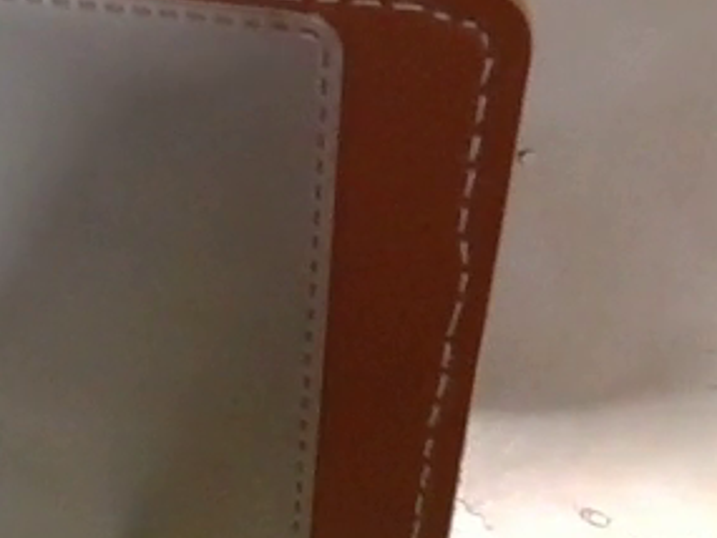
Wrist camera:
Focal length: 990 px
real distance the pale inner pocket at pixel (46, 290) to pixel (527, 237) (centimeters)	5
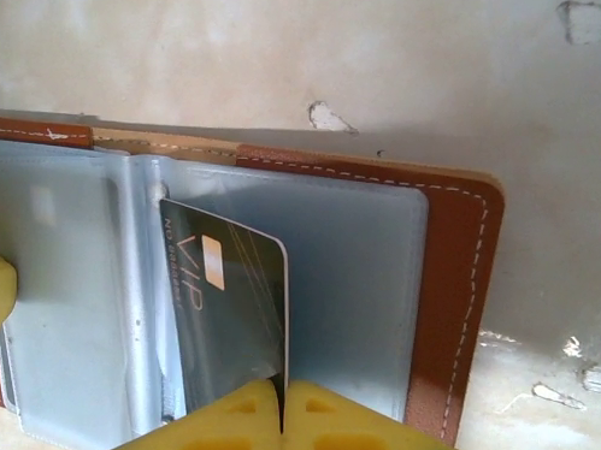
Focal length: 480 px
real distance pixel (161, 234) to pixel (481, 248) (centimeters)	7
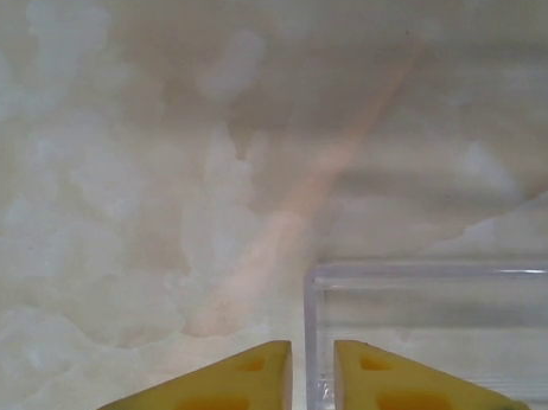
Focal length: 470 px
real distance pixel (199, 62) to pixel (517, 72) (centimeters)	10
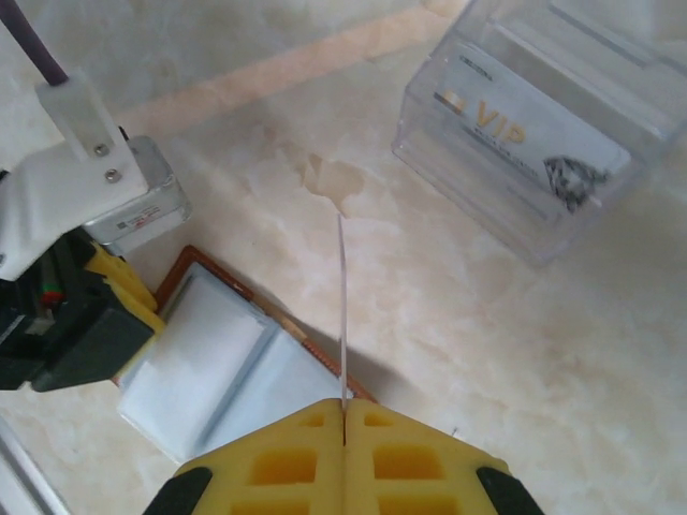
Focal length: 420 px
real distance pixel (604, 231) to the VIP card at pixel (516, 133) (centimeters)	7
